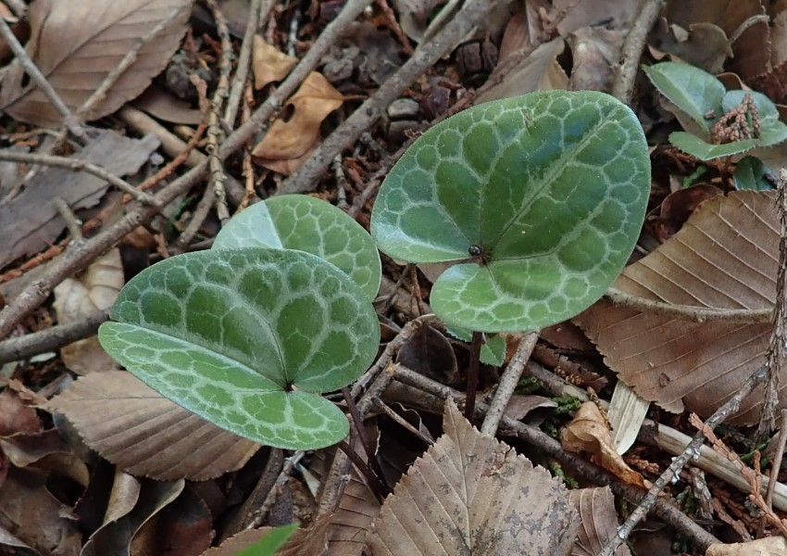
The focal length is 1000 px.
- From where the camera stands, is the dried flower bud cluster at [737, 123] or the spot at [543, 268] closer? Reply in plain English.
- The nearer to the camera, of the dried flower bud cluster at [737, 123] and the spot at [543, 268], is the spot at [543, 268].
- What's the z-distance of the wild ginger plant at [518, 208] from the camera, in inches? Reply in plain English.
- The distance between the lens and the wild ginger plant at [518, 208] is 9.3 inches.
- Could you work out the distance between the dried flower bud cluster at [737, 123] and the heart-shaped green leaf at [248, 340], in inches? Reply in plain English.
- The heart-shaped green leaf at [248, 340] lies at a distance from the dried flower bud cluster at [737, 123] of about 6.6 inches.
- What distance separates the bare stick at [564, 459] from the camera, in inches? Reply in plain English.
- In camera coordinates, the bare stick at [564, 459] has a depth of 10.9 inches.
- which of the spot at [390, 22] and the heart-shaped green leaf at [248, 340] does the camera see from farther away
Reply in plain English.
- As for the spot at [390, 22] and the heart-shaped green leaf at [248, 340], the farther away is the spot at [390, 22].
- Camera-wise, the fallen twig at [687, 309] or the spot at [617, 42], which is closer? Reply in plain English.
- When the fallen twig at [687, 309] and the spot at [617, 42] are compared by distance to the camera, the closer is the fallen twig at [687, 309].
- Tell me if the curled dry leaf at [699, 280] is nearer to the camera than 8 inches.
- no
